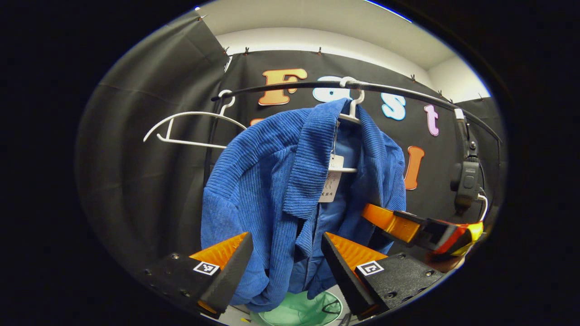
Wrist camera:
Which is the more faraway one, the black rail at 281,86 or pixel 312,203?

black rail at 281,86

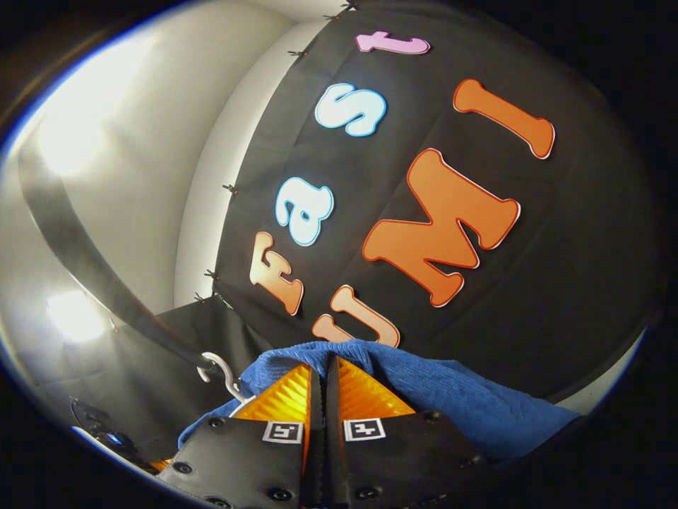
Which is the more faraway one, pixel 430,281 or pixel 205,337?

pixel 205,337

